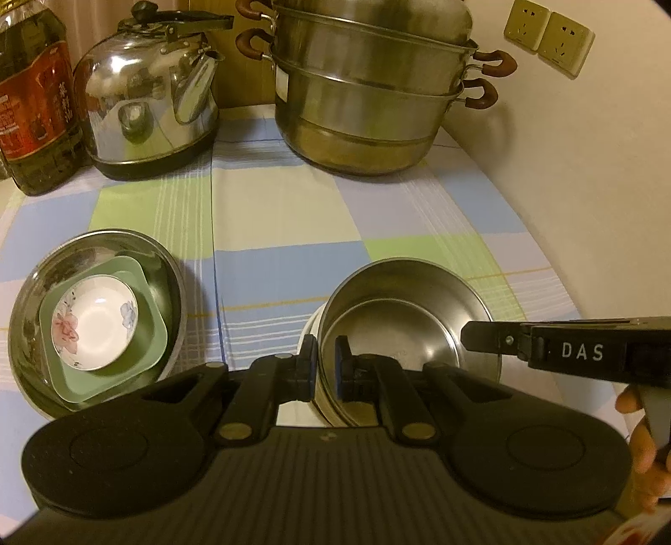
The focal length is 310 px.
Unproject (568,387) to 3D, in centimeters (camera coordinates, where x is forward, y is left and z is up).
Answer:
(28.0, -29.8, -14.9)

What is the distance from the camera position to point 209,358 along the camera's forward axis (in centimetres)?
26.3

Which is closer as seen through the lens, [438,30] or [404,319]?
[404,319]

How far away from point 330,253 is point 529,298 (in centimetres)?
27.1

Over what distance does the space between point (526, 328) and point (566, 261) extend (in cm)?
36.5

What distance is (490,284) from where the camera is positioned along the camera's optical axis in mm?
356

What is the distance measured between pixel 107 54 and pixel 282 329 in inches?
16.59

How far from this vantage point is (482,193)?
47.0 cm

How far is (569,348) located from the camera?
9.5cm

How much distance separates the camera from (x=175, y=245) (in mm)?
329

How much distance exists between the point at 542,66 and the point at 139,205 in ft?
2.065

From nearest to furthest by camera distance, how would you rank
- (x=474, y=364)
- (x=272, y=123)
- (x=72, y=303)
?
1. (x=474, y=364)
2. (x=72, y=303)
3. (x=272, y=123)

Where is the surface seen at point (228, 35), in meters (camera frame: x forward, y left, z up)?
(0.375, 0.156, 0.365)

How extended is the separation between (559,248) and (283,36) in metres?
0.496

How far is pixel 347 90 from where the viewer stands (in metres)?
0.323

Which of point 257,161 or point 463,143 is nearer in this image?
point 257,161

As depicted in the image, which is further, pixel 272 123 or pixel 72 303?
pixel 272 123

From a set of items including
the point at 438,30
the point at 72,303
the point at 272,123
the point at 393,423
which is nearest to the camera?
the point at 393,423

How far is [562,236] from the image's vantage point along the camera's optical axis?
1.241 ft

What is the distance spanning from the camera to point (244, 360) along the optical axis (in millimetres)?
265

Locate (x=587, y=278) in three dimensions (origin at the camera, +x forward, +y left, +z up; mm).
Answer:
(339, -378, -18)

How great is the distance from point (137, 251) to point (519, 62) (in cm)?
61.8

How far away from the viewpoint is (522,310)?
0.338 meters
